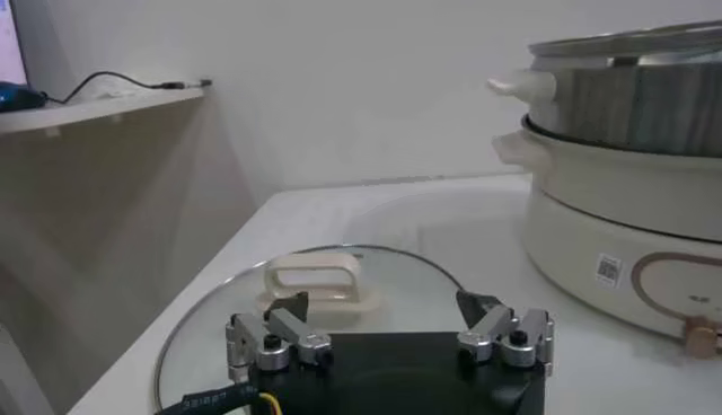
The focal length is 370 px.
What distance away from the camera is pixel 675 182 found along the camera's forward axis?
0.238m

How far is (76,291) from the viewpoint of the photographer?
2.798ft

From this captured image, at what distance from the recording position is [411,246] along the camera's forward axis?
466 mm

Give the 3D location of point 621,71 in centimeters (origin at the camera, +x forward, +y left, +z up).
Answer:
(24.0, -16.8, 9.1)

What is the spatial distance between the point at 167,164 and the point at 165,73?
168 mm

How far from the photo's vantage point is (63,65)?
67.0 centimetres

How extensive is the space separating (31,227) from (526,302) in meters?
0.984

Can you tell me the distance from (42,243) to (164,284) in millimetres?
279

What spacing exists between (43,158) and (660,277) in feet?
3.232

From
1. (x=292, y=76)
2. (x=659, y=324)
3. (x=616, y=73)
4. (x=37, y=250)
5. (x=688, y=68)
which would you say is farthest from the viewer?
(x=37, y=250)

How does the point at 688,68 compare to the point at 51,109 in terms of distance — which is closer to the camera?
the point at 688,68

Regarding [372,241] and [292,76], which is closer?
[372,241]

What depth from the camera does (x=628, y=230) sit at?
0.270 metres

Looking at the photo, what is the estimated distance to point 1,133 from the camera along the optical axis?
368 mm

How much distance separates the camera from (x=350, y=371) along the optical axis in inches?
5.82

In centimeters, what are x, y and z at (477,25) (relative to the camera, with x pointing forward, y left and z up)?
(58.5, -18.0, 29.4)

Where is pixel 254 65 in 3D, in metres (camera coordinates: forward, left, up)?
(0.642, 0.192, 0.252)

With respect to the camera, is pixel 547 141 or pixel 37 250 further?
pixel 37 250

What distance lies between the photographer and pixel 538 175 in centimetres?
33.6

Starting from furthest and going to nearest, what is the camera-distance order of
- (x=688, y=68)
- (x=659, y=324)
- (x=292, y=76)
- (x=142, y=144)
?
(x=142, y=144)
(x=292, y=76)
(x=659, y=324)
(x=688, y=68)

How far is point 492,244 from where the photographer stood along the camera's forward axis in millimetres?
446

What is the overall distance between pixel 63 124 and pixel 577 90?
50.3 centimetres

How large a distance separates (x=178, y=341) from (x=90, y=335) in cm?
77.8
